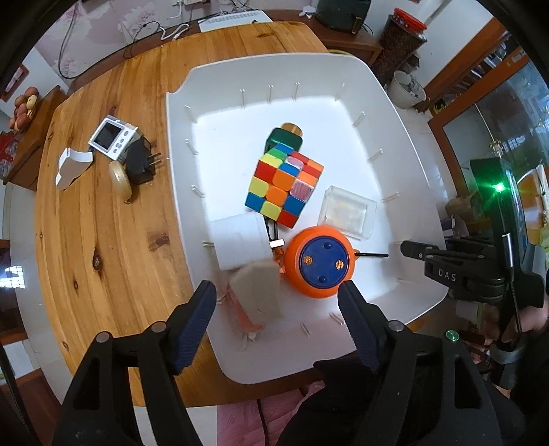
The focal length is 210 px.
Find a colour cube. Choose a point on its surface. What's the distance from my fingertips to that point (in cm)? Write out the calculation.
Where the fingertips would meet: pixel (274, 284), depth ≈ 13.1 cm
Colour cube: pixel (282, 185), depth ≈ 18.2 cm
Ahead = object depth − fingertip depth = 18.2 − 13.1 = 5.1 cm
Right of the fingertips ≈ 0.7 cm
Down from the fingertips ≈ -7.3 cm
Distance = √(ahead² + right² + down²) = √(5.1² + 0.7² + (-7.3)²) = 8.9 cm
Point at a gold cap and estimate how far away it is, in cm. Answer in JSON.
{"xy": [293, 129], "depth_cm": 23.0}
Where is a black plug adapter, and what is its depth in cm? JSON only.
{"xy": [142, 163], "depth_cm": 21.3}
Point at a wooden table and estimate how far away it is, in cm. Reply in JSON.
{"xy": [113, 240], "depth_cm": 22.1}
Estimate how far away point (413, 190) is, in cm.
20.0
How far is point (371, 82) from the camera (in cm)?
19.7
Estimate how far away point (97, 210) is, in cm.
22.3
